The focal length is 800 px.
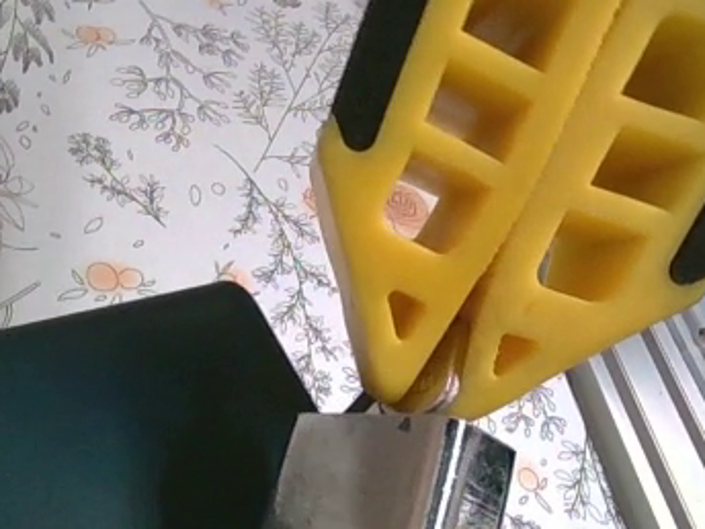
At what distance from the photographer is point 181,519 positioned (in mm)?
113

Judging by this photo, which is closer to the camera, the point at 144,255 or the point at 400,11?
the point at 400,11

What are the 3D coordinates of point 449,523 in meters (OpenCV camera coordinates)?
(0.011, 0.028, 0.086)

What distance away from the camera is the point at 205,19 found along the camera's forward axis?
40.8 centimetres

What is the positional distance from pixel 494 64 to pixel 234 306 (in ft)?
0.22

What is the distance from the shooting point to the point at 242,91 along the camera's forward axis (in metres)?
0.38

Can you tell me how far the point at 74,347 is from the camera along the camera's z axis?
0.404ft

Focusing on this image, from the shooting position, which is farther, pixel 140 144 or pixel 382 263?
pixel 140 144

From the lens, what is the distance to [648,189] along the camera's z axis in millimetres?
97

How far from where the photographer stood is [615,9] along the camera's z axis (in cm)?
8.6

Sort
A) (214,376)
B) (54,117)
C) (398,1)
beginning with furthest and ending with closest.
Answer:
1. (54,117)
2. (214,376)
3. (398,1)

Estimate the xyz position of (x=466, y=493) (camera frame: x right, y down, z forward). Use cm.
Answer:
(1.3, 2.5, 8.8)

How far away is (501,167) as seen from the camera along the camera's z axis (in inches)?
3.64

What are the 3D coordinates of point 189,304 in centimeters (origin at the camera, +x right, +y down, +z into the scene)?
(-2.8, 0.7, 13.5)

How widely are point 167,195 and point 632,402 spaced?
218mm

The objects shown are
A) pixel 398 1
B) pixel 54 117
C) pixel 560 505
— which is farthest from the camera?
pixel 54 117

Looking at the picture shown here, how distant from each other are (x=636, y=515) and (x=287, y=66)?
26.4 centimetres

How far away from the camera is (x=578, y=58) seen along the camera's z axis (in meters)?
0.09

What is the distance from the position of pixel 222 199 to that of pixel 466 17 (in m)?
0.25

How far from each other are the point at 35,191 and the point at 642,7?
262 mm

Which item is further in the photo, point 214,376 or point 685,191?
point 214,376

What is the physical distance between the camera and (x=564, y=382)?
339 mm

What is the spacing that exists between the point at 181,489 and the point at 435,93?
67 mm
